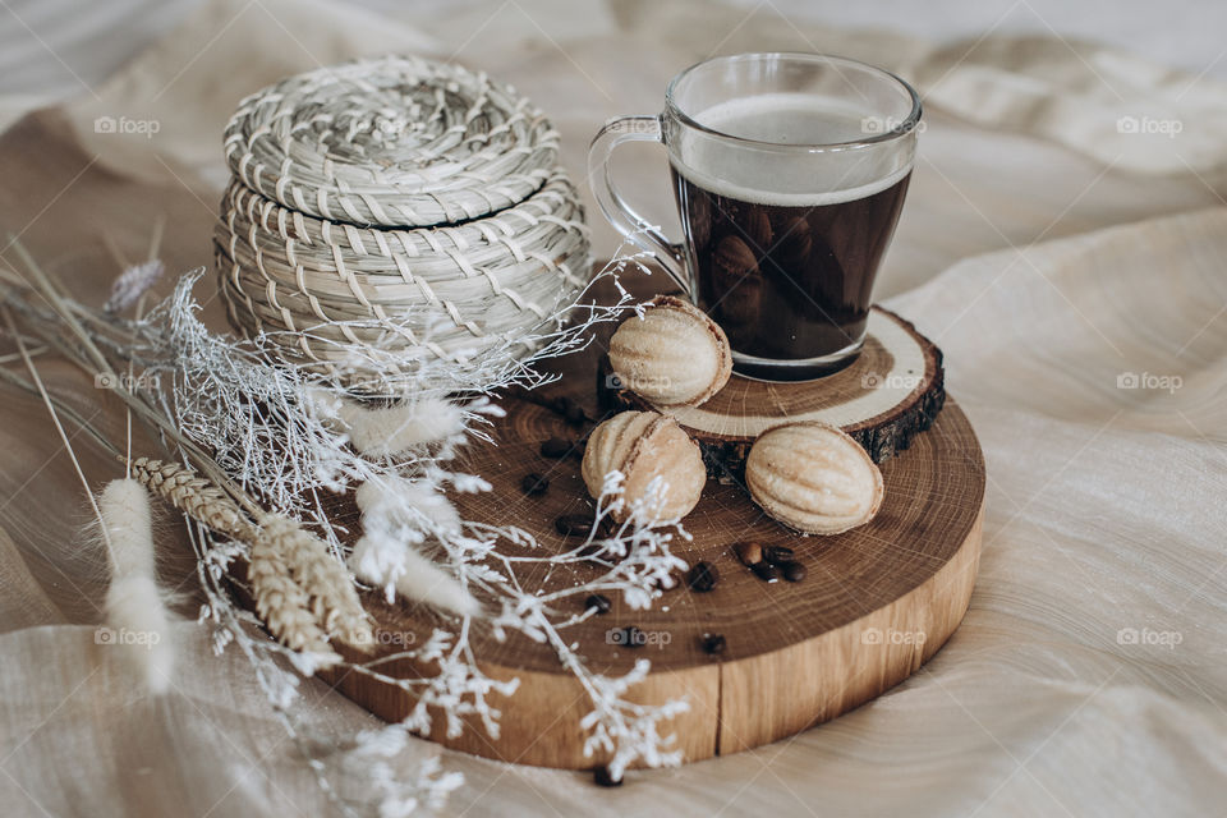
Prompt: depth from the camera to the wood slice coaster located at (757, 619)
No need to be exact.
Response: ~48 cm

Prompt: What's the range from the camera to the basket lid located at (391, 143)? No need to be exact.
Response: ~56 cm

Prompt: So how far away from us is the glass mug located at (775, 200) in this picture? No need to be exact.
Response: ~52 cm

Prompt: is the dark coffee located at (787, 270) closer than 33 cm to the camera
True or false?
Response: False

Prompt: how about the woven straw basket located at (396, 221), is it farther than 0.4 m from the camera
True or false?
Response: True

